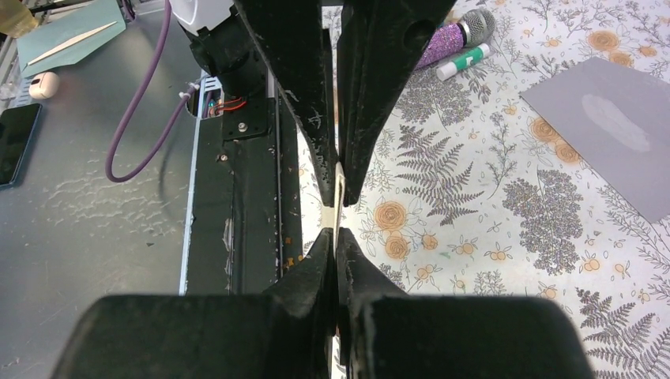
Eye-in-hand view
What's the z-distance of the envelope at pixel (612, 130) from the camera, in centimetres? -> Around 43.1cm
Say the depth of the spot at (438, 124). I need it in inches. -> Around 18.7in
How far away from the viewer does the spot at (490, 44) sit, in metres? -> Around 0.520m
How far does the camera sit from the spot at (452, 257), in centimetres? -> Around 39.7cm
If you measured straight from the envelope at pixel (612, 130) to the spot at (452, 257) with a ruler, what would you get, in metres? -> Around 0.269m
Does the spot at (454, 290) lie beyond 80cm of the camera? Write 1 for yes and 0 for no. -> 0
